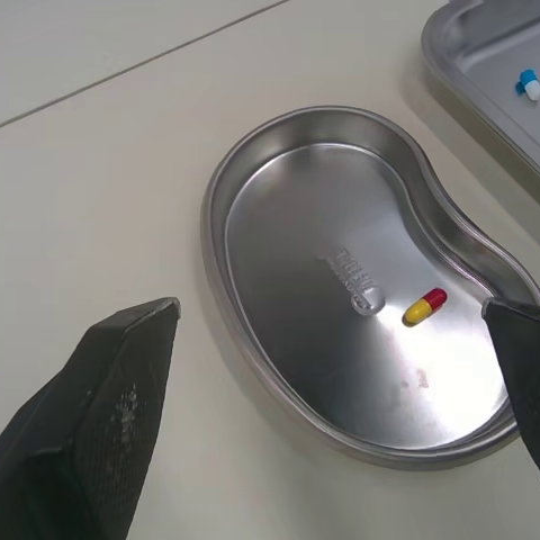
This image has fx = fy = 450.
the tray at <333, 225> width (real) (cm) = 11
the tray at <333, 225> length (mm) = 171
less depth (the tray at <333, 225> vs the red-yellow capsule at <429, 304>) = red-yellow capsule
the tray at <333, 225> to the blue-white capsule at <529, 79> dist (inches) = 6
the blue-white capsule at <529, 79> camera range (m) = 0.25
